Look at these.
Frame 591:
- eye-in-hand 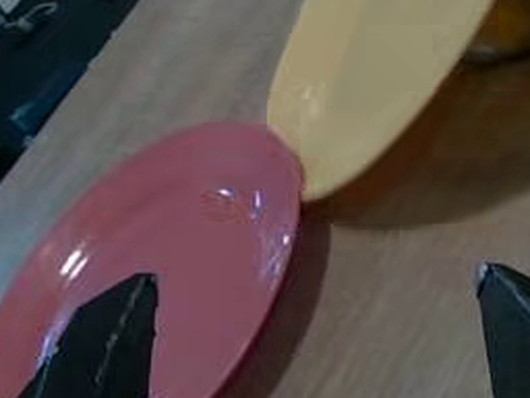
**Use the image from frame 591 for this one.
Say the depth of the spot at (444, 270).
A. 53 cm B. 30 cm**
B

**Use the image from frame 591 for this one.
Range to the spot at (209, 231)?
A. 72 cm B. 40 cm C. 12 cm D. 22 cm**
B

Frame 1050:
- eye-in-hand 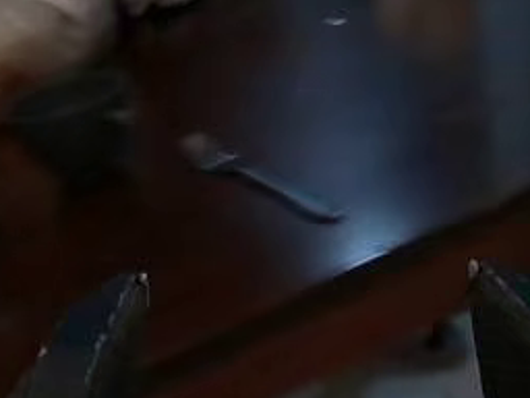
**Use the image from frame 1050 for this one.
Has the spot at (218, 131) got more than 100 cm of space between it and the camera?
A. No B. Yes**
A

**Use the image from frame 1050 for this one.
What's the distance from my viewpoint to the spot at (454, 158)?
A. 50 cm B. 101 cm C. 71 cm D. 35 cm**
A

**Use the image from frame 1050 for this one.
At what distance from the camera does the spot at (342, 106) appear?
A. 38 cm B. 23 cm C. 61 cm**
C

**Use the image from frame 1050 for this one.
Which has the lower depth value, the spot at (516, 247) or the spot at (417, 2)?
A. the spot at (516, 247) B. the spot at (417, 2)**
A

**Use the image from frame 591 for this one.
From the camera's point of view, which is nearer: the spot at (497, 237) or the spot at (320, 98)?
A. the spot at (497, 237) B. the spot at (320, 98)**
A

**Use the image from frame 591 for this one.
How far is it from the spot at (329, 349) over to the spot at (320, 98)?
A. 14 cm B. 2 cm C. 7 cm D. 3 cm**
A

